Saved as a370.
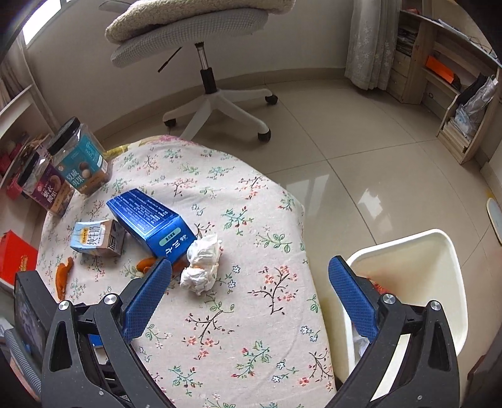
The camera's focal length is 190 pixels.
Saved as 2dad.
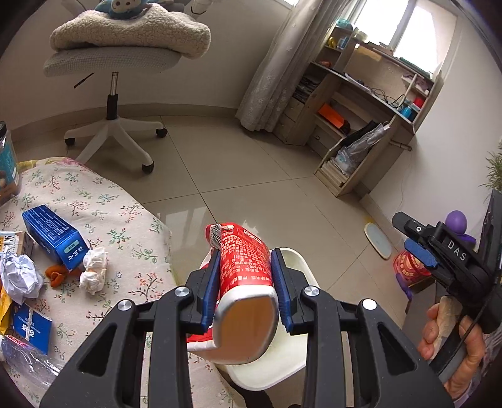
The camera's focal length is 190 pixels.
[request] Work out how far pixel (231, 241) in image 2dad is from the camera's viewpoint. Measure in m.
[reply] approx. 0.12 metres
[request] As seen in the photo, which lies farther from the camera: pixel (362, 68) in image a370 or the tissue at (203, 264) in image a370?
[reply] pixel (362, 68) in image a370
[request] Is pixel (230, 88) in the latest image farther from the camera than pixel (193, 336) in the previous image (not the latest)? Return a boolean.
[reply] true
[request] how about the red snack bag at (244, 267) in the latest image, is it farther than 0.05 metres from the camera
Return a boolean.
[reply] true
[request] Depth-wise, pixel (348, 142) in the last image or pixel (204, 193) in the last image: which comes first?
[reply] pixel (204, 193) in the last image
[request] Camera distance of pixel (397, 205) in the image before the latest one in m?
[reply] approx. 0.52 metres
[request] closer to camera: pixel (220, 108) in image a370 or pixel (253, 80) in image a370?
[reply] pixel (220, 108) in image a370
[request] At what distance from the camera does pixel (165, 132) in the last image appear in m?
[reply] approx. 0.94 metres
